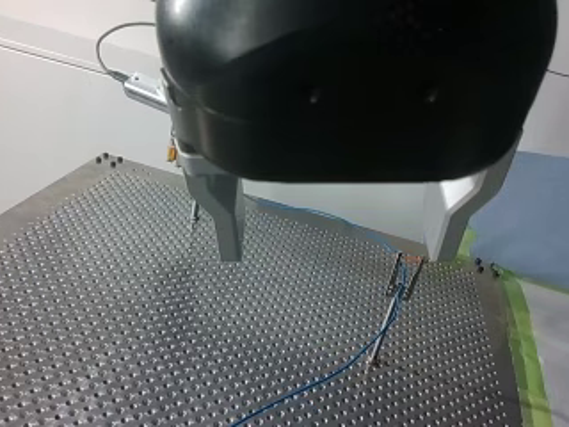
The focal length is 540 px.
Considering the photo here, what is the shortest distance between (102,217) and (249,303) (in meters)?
0.304

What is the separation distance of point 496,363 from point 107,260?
1.915ft

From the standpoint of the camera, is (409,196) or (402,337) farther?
(409,196)

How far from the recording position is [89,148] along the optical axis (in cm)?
164.2

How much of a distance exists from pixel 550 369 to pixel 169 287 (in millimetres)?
570

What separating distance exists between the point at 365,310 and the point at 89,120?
1.126 m

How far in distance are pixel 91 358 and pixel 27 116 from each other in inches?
48.89

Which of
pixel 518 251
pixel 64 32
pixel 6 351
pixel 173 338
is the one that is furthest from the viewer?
pixel 64 32

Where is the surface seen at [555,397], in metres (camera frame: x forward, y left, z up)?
(0.731, -0.373, -0.253)

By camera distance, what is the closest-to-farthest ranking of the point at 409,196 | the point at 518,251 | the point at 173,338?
the point at 173,338 → the point at 518,251 → the point at 409,196

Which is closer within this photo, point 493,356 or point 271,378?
point 271,378

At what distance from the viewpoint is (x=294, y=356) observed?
2.270 feet

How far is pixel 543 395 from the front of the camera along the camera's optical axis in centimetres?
72.8

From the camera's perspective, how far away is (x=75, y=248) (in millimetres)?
804

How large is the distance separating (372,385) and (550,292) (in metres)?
0.520

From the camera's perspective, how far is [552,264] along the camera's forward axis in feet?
3.729

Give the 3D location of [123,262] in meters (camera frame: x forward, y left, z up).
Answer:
(0.796, 0.236, -0.072)

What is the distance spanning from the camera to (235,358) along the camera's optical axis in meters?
0.666

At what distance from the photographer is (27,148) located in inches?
66.27

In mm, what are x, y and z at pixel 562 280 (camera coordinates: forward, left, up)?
(1103, -573, -137)

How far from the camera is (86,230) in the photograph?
0.853m

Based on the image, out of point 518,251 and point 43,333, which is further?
point 518,251

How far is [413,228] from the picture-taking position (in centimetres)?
154.0
